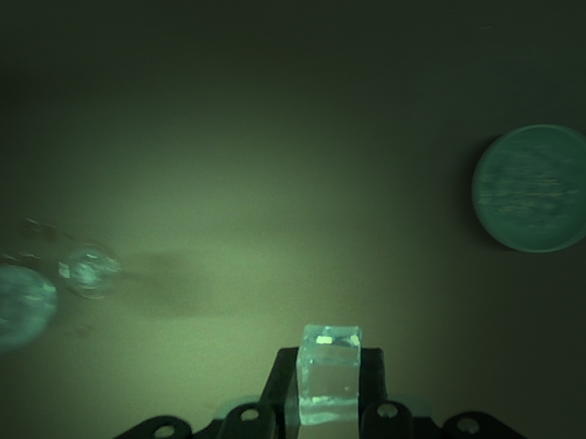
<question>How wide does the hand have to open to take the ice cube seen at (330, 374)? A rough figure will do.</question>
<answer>Approximately 2 cm</answer>
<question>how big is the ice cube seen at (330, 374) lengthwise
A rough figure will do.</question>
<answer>Approximately 3 cm</answer>
